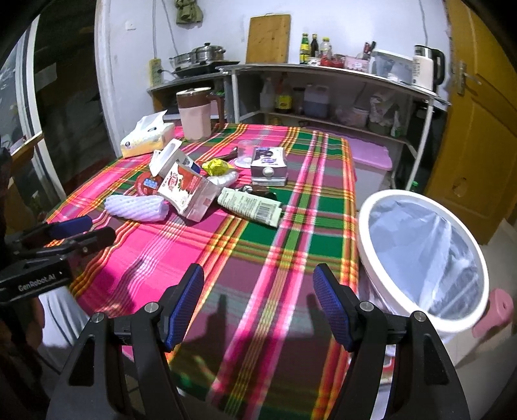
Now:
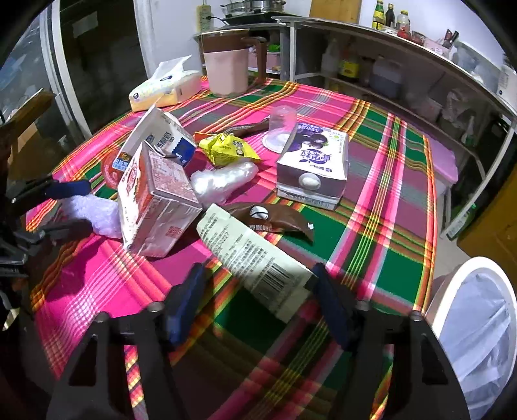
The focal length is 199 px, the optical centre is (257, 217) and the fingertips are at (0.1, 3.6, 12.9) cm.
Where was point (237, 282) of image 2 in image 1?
[247, 217]
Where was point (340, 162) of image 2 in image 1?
[281, 160]
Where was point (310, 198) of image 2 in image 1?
[270, 181]
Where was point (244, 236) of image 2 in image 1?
[244, 196]
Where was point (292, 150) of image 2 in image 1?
[256, 159]
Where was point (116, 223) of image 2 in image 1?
[161, 210]
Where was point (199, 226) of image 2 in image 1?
[219, 199]
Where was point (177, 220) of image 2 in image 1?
[209, 194]
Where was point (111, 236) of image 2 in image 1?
[156, 220]
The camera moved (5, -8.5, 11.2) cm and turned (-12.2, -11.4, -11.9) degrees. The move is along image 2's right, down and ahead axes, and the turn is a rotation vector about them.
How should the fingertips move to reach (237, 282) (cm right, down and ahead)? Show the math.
In image 1: (247, 217)
Lens distortion: small
Without the rotation = (247, 217) rotated by (12.2, 11.4, 11.9) degrees = (292, 176)
Disparity in y = 176 - 282 = -106 px
Pixels from centre = 176 - 217 = -41 px
Depth = (focal length * move down - pixels from centre * move ahead) / disparity = (199 * (-8.5) - (-41) * 11.2) / (-106) = (-1691.5 - (-459.2)) / (-106) = -1232.3 / (-106) = 11.6 cm
Right of the camera ≈ -1.2 cm
Down from the camera ≈ 4.0 cm
Offset = (right, down, depth) - fingertips = (-1.2, 4.0, 11.6) - (0.1, 3.6, 12.9) = (-1.3, 0.4, -1.3) cm
Between the fingers? yes
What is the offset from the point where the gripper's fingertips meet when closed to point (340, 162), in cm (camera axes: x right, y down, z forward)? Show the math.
In image 1: (281, 160)
Lens distortion: small
Without the rotation = (281, 160) rotated by (12.2, 11.4, 11.9) degrees = (345, 118)
Disparity in y = 118 - 162 = -44 px
Pixels from centre = 118 - 217 = -99 px
Depth = (focal length * move down - pixels from centre * move ahead) / disparity = (199 * (-8.5) - (-99) * 11.2) / (-44) = (-1691.5 - (-1108.8)) / (-44) = -582.7 / (-44) = 13.2 cm
Right of the camera ≈ 6.1 cm
Down from the camera ≈ -4.0 cm
Offset = (right, down, depth) - fingertips = (6.1, -4.0, 13.2) - (0.1, 3.6, 12.9) = (6.0, -7.6, 0.3) cm
Between the fingers? no
